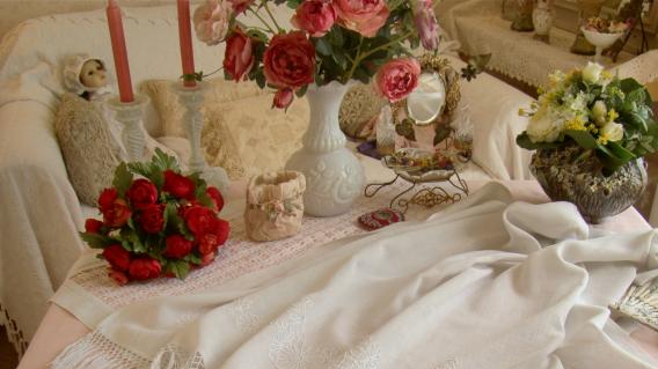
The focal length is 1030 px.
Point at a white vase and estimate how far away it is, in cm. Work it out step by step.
Location: (327, 156)
Edges: (322, 86), (330, 215)
Size in pixels = sqrt((330 - 322)^2 + (215 - 86)^2) = 129 px
Physical size: about 22.3 cm
Distance from the camera = focal length * physical size / size in pixels = 1030 * 22.3 / 129 = 178.1 cm
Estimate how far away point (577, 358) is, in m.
1.431
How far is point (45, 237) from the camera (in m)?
2.302
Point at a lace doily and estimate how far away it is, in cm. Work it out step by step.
Location: (236, 253)
Edges: (66, 281), (428, 212)
Size in pixels = sqrt((428 - 66)^2 + (281 - 212)^2) = 369 px
Physical size: about 60.4 cm
Distance from the camera = focal length * physical size / size in pixels = 1030 * 60.4 / 369 = 168.6 cm
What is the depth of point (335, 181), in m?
1.771
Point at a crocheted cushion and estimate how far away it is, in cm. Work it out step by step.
Location: (175, 108)
Edges: (154, 106), (258, 88)
Size in pixels = sqrt((258 - 154)^2 + (106 - 88)^2) = 106 px
Physical size: about 28.2 cm
Distance from the camera = focal length * physical size / size in pixels = 1030 * 28.2 / 106 = 274.0 cm
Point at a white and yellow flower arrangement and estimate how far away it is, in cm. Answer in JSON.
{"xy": [596, 118], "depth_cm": 165.2}
